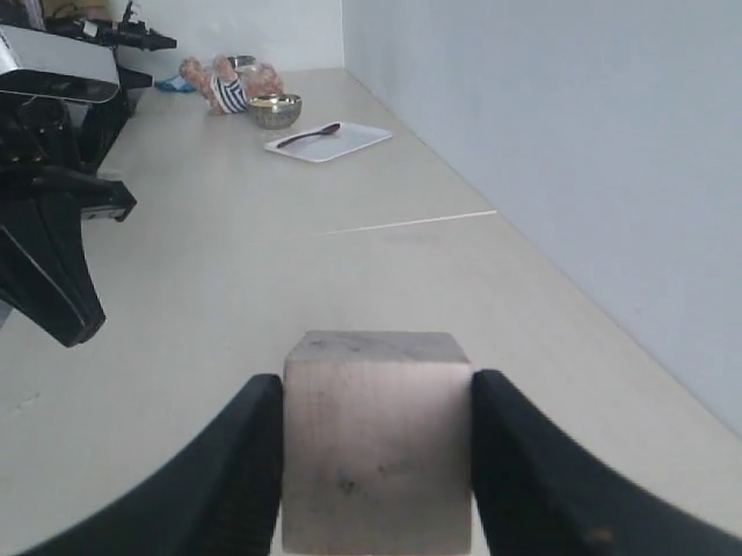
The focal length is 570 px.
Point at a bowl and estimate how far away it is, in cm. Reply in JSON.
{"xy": [271, 110], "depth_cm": 126.4}
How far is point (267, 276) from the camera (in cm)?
74.8
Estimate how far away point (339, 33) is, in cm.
173.1
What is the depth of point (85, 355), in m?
0.623
